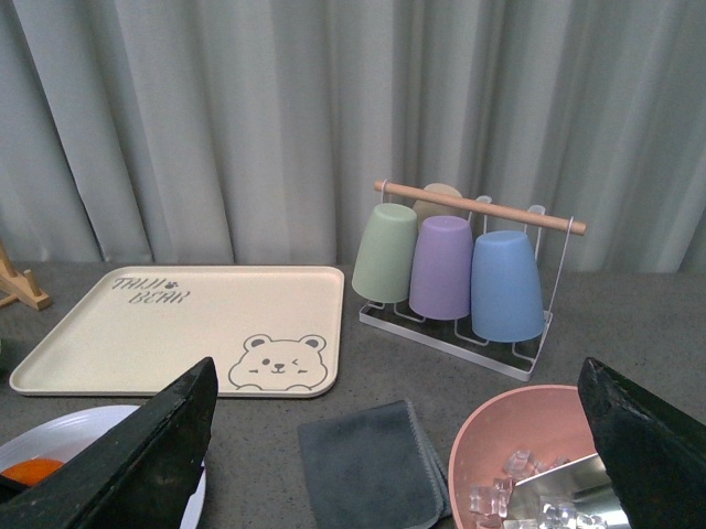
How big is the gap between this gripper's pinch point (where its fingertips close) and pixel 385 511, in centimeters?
31.8

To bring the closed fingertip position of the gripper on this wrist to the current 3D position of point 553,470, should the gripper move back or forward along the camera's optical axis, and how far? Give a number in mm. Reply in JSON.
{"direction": "forward", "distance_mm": 220}

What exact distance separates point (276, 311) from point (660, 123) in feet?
2.00

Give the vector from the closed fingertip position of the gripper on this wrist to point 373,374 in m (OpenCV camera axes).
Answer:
(0.015, 0.101, 0.417)

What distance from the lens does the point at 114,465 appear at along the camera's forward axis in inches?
2.64

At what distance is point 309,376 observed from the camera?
1.687ft

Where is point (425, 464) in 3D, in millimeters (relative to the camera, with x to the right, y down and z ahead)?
(65, 177, 396)

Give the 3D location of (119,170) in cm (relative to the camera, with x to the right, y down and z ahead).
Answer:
(-35.9, -15.3, 66.9)

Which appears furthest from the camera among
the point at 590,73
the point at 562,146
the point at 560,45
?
the point at 562,146

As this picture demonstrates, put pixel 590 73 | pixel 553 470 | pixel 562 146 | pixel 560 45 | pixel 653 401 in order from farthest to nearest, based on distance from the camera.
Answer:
pixel 562 146, pixel 590 73, pixel 560 45, pixel 553 470, pixel 653 401

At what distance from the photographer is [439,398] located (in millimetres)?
482

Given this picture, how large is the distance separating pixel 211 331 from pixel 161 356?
0.07 metres

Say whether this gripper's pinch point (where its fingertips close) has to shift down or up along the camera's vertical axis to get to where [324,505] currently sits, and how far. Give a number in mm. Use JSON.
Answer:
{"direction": "down", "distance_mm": 178}

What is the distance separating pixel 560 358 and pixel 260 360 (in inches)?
14.50

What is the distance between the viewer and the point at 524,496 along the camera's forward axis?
1.083 ft

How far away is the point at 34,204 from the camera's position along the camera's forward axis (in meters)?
0.70

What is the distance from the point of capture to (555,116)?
621mm

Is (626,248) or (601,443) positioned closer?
(601,443)

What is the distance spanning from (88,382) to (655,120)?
0.82 meters

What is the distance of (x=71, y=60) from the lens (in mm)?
574

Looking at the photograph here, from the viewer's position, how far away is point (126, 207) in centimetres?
69.8

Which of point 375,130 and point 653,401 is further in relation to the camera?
point 375,130

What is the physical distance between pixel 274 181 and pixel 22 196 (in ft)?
1.33

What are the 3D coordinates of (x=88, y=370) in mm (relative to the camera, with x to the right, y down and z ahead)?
(-322, 123, 530)

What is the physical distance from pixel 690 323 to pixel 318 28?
636 mm

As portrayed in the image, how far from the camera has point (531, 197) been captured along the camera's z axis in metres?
0.67
